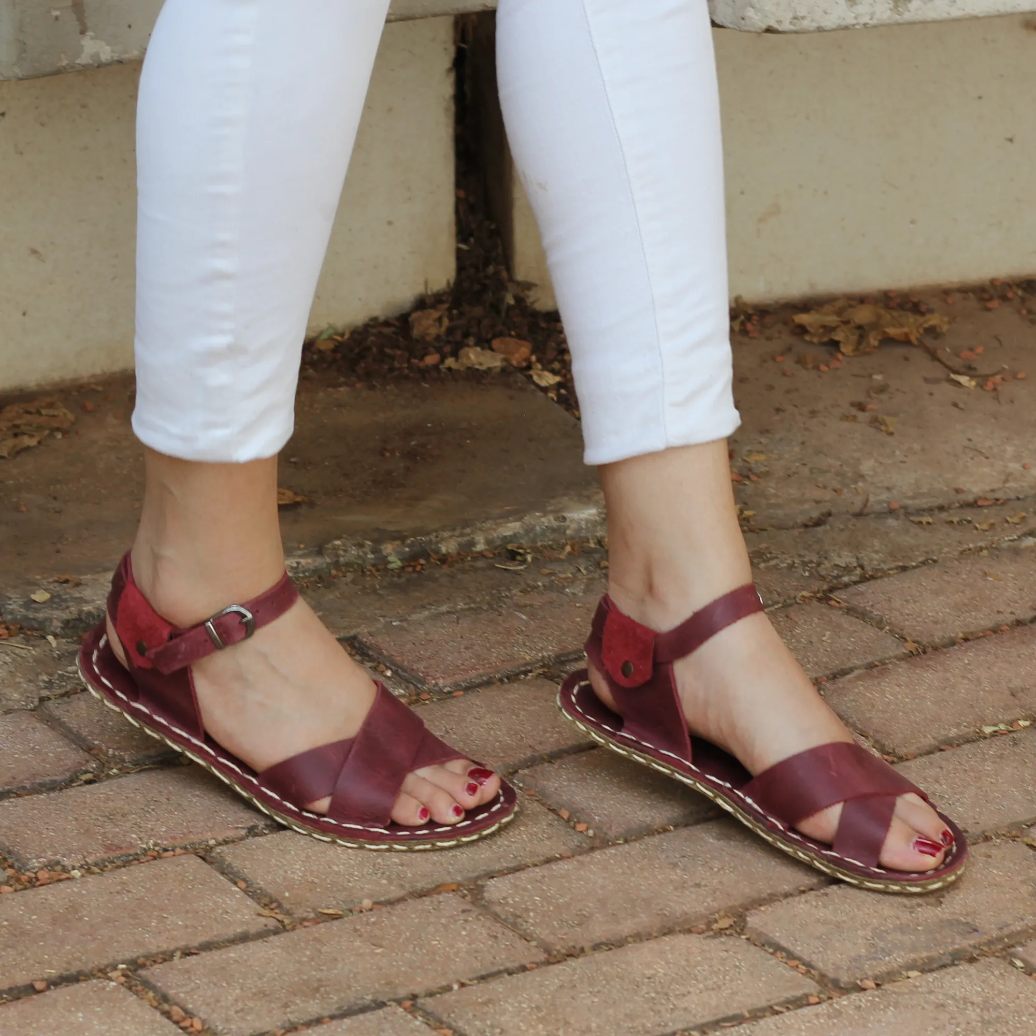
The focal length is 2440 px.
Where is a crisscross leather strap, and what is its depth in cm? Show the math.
Position in the image: (362, 765)
Endpoints: (282, 796), (433, 734)
Apparent size = √((433 - 282)² + (796 - 734)²) = 163 px
Actual size ≈ 8.4 cm
Distance from the camera = focal length · actual size / apparent size = 2440 · 8.4 / 163 = 125.7 cm
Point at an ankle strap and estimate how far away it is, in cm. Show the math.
Position in the image: (195, 639)
Endpoints: (116, 631), (296, 600)
Apparent size = √((296 - 116)² + (631 - 600)²) = 183 px
Actual size ≈ 9.4 cm
Distance from the camera = focal length · actual size / apparent size = 2440 · 9.4 / 183 = 125.3 cm
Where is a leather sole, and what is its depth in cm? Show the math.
Position in the image: (287, 821)
Endpoints: (78, 672), (479, 840)
Apparent size = √((479 - 78)² + (840 - 672)²) = 435 px
Actual size ≈ 22.3 cm
Distance from the camera = focal length · actual size / apparent size = 2440 · 22.3 / 435 = 125.1 cm
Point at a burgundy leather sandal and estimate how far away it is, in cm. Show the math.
Position in the image: (299, 775)
Endpoints: (94, 629), (483, 837)
Apparent size = √((483 - 94)² + (837 - 629)²) = 441 px
Actual size ≈ 22.7 cm
Distance from the camera = focal length · actual size / apparent size = 2440 · 22.7 / 441 = 125.6 cm
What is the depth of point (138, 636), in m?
1.26
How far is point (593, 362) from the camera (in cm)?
124.7
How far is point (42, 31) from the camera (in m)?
1.45
